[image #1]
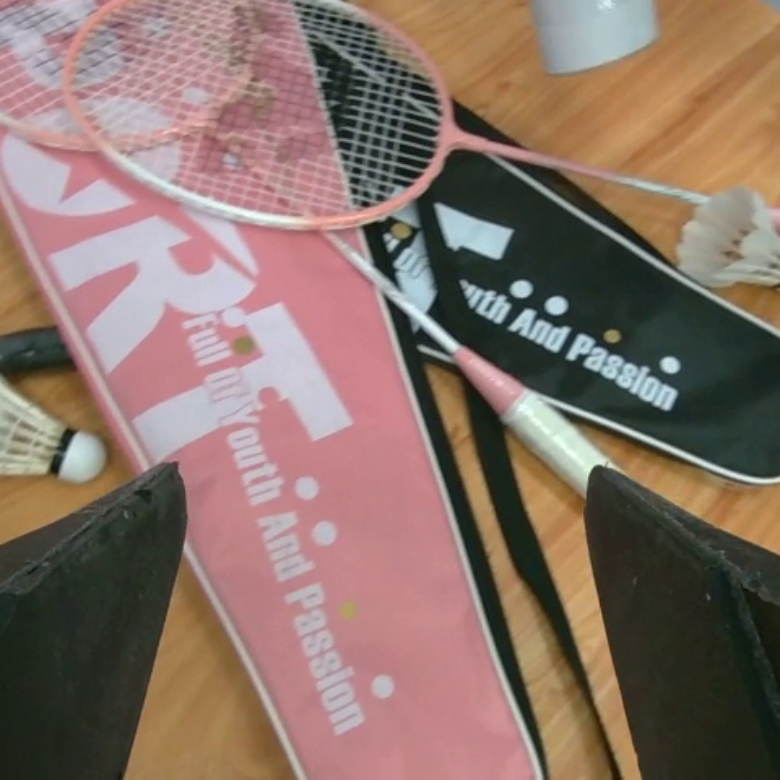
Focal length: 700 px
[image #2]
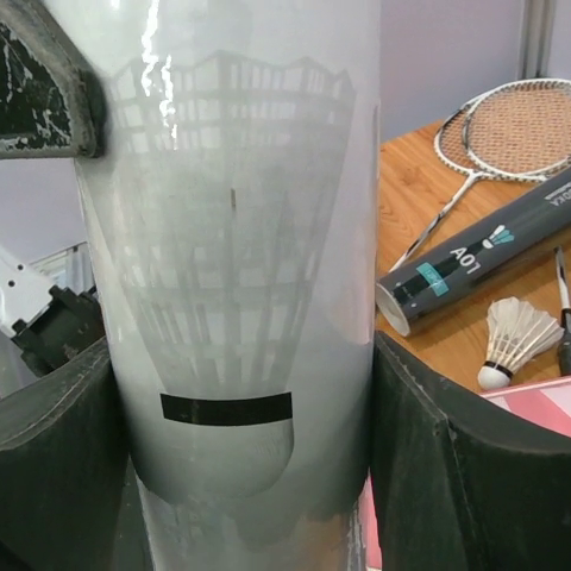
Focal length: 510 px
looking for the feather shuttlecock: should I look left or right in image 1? right
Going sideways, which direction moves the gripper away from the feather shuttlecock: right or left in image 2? left
